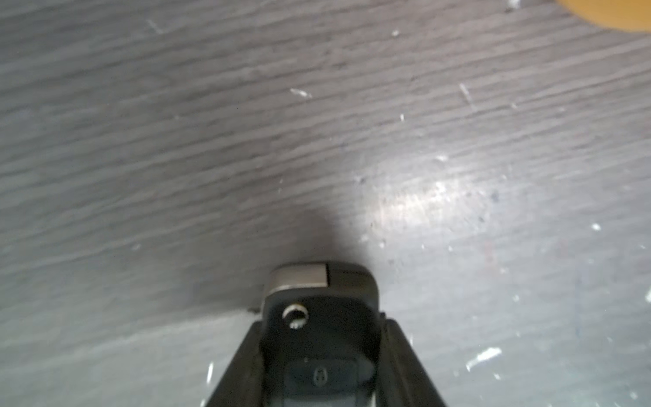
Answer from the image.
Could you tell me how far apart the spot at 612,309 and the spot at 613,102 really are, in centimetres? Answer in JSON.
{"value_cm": 8.3}
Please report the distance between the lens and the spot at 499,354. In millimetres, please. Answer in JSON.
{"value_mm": 129}
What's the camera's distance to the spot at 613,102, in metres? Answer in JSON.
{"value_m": 0.088}
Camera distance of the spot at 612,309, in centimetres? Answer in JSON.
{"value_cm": 12.5}
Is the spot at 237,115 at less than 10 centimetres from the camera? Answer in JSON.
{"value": true}
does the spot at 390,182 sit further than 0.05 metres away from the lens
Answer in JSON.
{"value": true}
